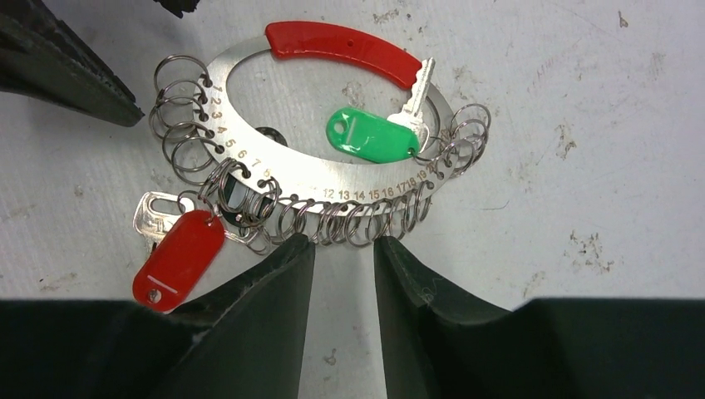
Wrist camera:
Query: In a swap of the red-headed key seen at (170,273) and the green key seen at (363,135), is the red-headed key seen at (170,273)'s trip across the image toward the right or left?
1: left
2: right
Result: 2: right
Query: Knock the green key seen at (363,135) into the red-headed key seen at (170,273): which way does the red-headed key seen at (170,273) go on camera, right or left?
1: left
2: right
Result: 1: left
